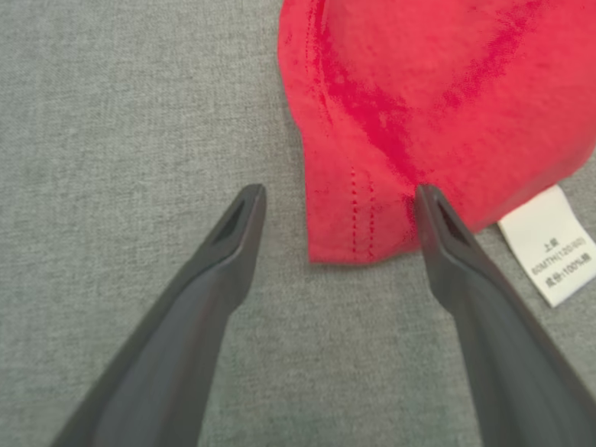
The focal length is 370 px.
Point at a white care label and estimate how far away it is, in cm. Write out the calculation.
Pixel: (548, 239)
Endpoints: (525, 203), (580, 287)
Size in the image = √((580 − 525)² + (287 − 203)²) = 100 px
True size ≈ 3.1 cm
Depth = focal length × true size / size in the image = 370 × 3.1 / 100 = 11.5 cm
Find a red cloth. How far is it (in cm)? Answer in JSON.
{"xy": [480, 24], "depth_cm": 13.3}
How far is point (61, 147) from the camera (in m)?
0.130
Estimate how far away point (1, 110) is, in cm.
13.7
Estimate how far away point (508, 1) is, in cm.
13.6
